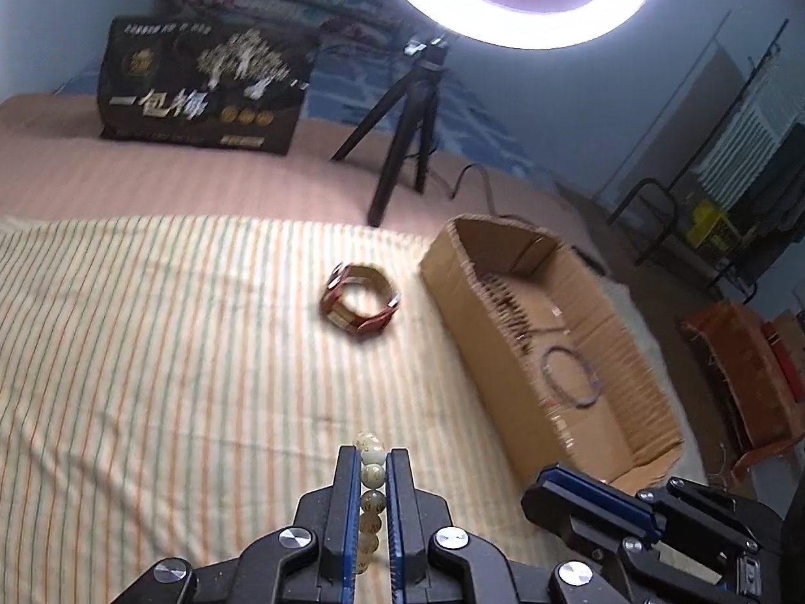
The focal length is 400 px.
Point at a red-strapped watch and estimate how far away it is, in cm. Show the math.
Position in the image: (348, 274)
Edges: (327, 281), (393, 316)
Size in the image = sqrt((393 - 327)**2 + (316 - 281)**2) = 75 px
Physical size ~ 5.3 cm
Distance from the camera = focal length * physical size / size in the image = 400 * 5.3 / 75 = 28.3 cm
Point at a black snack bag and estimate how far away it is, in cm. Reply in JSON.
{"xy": [182, 80], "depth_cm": 30.4}
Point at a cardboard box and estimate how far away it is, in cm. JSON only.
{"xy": [515, 294], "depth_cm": 38.1}
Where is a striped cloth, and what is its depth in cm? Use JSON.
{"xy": [73, 403], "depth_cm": 18.6}
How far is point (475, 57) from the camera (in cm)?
123.4
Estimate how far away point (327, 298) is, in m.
0.281
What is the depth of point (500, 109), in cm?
143.7
